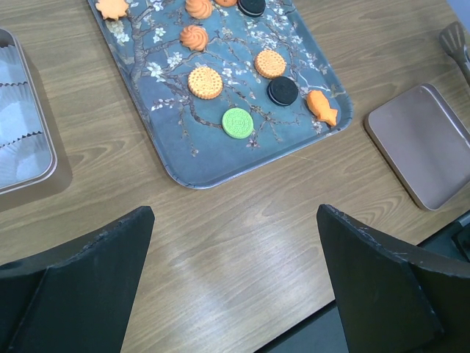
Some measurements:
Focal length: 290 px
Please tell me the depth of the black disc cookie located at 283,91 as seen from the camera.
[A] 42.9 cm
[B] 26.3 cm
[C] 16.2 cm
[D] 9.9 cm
A
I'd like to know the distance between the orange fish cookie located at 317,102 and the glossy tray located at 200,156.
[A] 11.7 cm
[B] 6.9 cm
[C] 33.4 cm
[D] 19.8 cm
D
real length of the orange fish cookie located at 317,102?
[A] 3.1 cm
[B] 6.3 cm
B
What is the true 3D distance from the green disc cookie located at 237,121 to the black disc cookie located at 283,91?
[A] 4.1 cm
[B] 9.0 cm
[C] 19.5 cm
B
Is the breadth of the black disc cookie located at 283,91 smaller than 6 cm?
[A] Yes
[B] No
A
